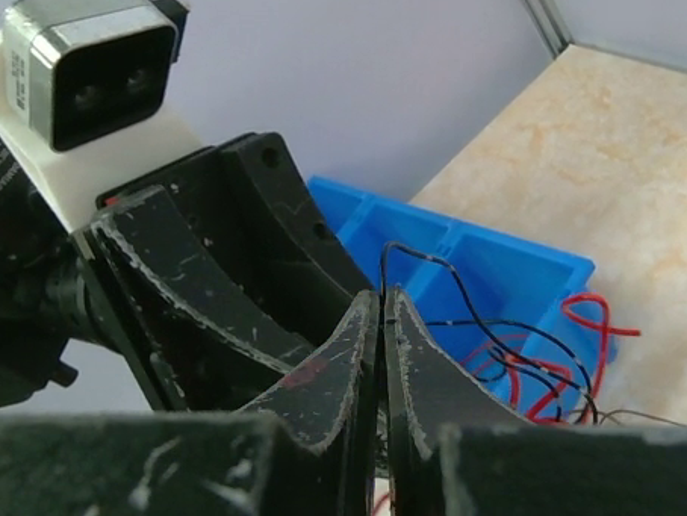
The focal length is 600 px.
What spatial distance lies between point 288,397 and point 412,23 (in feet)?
2.553

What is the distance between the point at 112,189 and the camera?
0.664 ft

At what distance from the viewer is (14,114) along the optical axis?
192mm

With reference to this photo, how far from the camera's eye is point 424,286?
1.856 feet

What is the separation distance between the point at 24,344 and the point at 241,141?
0.151 meters

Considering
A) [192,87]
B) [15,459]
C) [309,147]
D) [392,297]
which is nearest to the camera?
[15,459]

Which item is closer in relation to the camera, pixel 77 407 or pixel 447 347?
pixel 447 347

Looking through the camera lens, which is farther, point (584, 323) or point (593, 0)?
point (593, 0)

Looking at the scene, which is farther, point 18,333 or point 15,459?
point 18,333

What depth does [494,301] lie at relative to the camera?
62.1 cm

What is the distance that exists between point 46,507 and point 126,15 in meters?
0.173

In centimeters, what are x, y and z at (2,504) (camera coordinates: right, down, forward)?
(-1.8, 1.3, 3.3)

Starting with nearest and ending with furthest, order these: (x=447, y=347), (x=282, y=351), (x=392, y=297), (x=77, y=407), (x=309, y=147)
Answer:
(x=392, y=297) → (x=282, y=351) → (x=447, y=347) → (x=309, y=147) → (x=77, y=407)

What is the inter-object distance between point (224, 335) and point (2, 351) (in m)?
0.151

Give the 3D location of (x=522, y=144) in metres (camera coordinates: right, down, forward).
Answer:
(0.239, -0.151, 0.764)

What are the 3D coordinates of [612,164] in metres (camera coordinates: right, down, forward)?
(0.308, -0.107, 0.649)

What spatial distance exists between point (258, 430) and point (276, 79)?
759 millimetres

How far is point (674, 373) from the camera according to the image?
481 millimetres

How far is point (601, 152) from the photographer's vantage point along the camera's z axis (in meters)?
0.670

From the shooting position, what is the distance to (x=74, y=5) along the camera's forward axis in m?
0.173

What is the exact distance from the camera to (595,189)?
64.4 cm

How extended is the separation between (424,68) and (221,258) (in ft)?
2.238

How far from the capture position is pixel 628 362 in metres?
0.511
